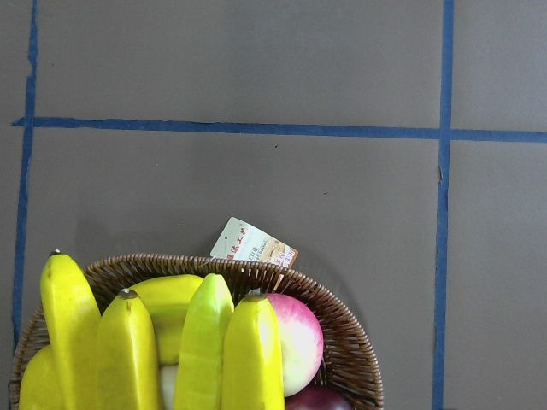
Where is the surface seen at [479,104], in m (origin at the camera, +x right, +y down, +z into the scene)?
(0.194, -0.094, 0.374)

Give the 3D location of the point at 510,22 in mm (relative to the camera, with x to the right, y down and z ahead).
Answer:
(225, -173, 375)

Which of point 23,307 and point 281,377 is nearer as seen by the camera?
point 281,377

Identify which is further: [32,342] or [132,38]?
[132,38]

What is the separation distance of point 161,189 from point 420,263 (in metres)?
0.26

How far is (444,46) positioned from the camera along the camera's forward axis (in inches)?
14.84

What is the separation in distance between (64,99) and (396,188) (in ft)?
1.09

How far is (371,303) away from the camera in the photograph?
1.222 feet

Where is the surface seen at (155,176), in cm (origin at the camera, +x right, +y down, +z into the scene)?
(-11.5, -2.6, 38.2)

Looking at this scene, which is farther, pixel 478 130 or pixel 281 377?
pixel 478 130

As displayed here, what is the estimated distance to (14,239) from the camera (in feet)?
1.26

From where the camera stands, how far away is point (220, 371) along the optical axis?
0.27m

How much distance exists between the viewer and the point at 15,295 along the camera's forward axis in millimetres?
383

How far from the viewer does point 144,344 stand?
280mm

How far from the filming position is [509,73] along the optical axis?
1.226 feet

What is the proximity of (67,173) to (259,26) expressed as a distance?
235 millimetres

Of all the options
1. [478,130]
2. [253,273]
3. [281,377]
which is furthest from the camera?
[478,130]

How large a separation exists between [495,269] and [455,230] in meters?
0.05

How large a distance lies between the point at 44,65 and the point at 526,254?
49.8 cm

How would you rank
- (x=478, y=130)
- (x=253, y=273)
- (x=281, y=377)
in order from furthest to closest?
(x=478, y=130) → (x=253, y=273) → (x=281, y=377)

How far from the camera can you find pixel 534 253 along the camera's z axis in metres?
0.37

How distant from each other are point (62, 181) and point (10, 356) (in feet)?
0.58

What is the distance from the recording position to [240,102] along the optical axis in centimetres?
38.2
